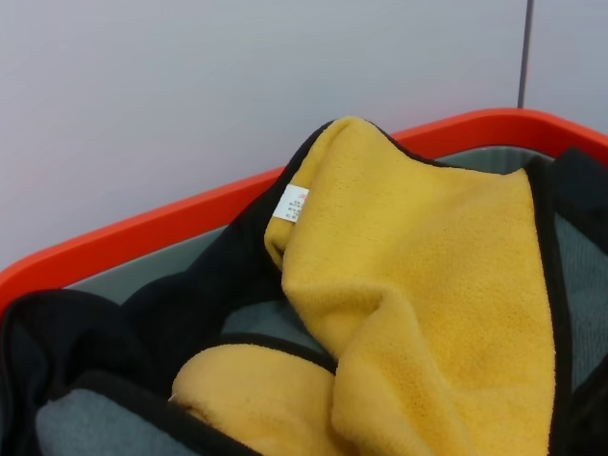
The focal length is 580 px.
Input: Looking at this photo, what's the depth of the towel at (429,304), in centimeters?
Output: 27 cm
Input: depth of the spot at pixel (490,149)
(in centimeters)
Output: 41 cm
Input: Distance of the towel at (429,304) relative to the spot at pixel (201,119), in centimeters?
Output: 19 cm
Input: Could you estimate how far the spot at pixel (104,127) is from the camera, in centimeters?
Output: 35 cm
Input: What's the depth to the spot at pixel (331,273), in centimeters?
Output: 29 cm
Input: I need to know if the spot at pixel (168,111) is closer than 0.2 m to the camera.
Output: no
